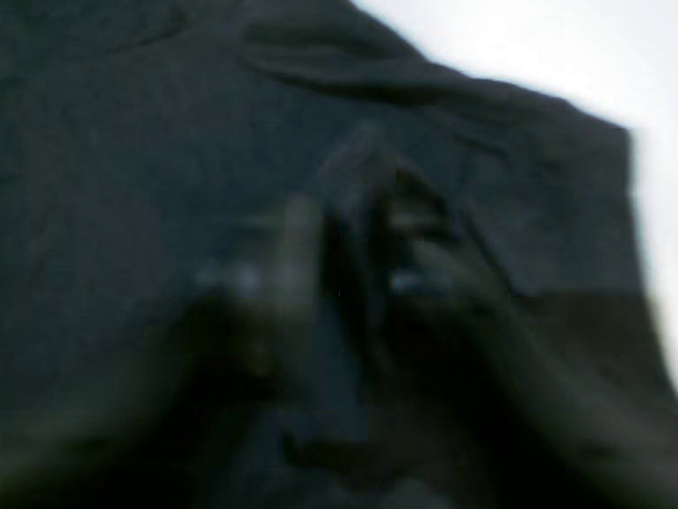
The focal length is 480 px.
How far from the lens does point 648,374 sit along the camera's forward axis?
159 millimetres

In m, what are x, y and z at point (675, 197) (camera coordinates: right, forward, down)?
(0.116, 0.166, -0.020)

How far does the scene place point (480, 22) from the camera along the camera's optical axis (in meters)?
0.19

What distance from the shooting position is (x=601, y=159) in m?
0.17

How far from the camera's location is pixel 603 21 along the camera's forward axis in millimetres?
173

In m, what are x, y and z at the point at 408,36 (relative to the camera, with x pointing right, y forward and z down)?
(0.028, 0.193, -0.085)

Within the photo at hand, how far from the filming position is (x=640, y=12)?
0.17 metres

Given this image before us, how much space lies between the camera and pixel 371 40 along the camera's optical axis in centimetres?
19.1

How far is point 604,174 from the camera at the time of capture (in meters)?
0.17

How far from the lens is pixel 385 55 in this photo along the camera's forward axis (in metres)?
0.19

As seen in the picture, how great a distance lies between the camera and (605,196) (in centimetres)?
16.4
